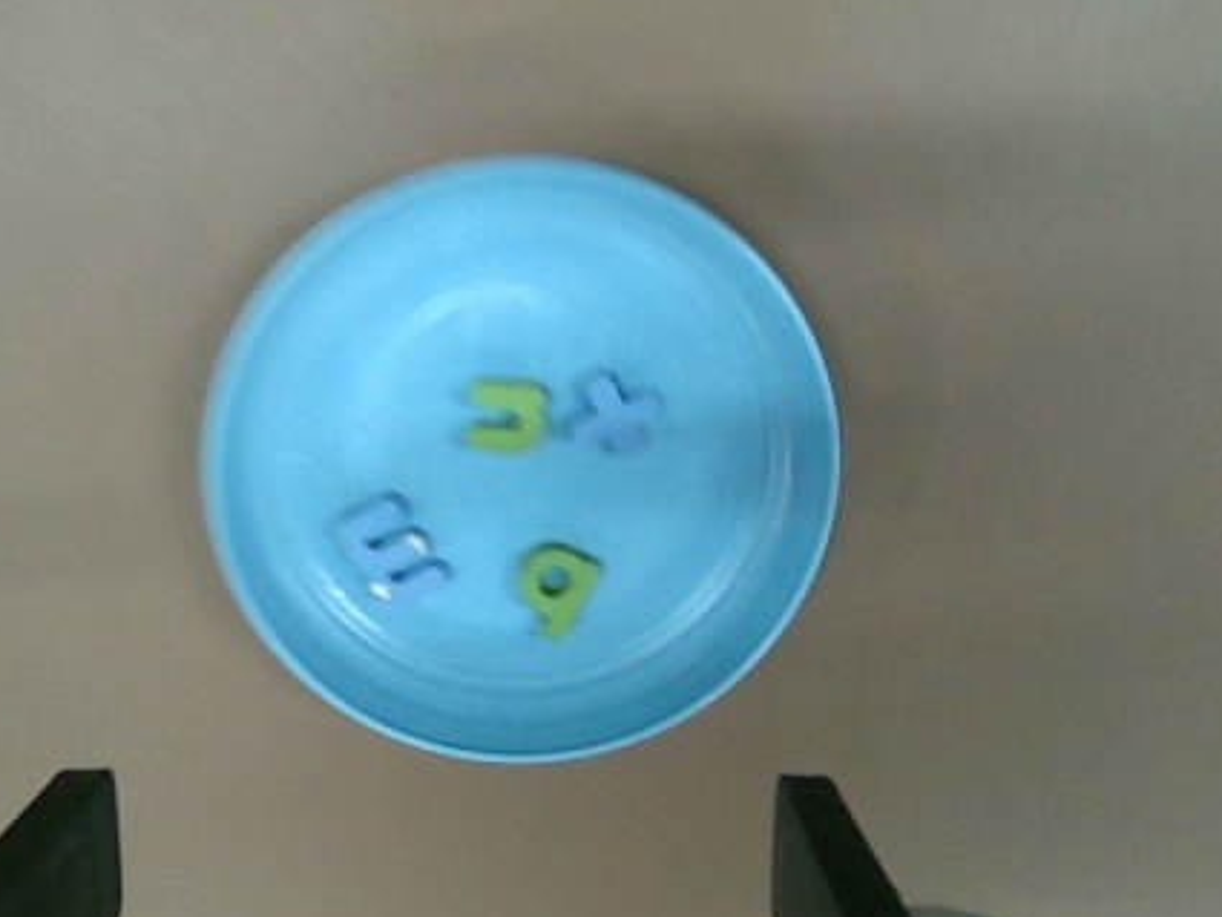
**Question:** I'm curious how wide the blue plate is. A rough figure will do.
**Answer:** About 20 centimeters.

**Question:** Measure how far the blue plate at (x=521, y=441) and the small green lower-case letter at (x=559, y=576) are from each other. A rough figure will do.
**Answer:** About 5 centimeters.

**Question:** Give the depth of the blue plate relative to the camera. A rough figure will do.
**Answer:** About 37 centimeters.

